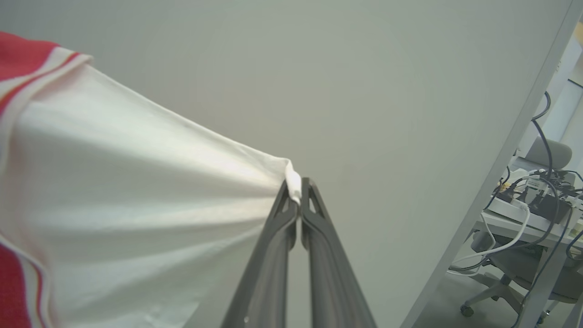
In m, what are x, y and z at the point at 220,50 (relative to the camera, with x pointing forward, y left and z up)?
(0.291, 0.091, 0.146)

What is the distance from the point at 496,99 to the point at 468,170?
10.0 centimetres

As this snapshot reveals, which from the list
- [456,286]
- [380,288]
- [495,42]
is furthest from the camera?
[456,286]

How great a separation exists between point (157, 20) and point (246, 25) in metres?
0.138

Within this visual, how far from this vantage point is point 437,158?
1.011ft

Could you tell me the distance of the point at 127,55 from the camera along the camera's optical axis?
0.326 metres

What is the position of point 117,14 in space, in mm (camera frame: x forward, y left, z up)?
(317, 253, 218)

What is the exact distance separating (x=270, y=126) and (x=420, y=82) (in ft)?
0.653

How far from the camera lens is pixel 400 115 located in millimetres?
292

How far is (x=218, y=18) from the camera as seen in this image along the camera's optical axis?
0.286 m

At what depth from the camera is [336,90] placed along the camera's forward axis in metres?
0.289

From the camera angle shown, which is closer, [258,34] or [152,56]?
[258,34]

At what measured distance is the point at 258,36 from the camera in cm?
28.0

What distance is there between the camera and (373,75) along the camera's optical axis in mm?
281

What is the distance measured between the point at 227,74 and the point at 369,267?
38.1 centimetres

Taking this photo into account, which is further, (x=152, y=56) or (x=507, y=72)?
(x=152, y=56)

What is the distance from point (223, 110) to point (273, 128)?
74mm

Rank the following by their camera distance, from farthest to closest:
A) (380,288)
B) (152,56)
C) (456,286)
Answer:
(456,286) → (380,288) → (152,56)

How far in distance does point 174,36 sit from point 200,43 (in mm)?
43

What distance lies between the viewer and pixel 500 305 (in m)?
1.329

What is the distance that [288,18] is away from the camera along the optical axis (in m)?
0.271

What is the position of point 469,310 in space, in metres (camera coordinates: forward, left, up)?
(1.279, -1.073, -0.886)
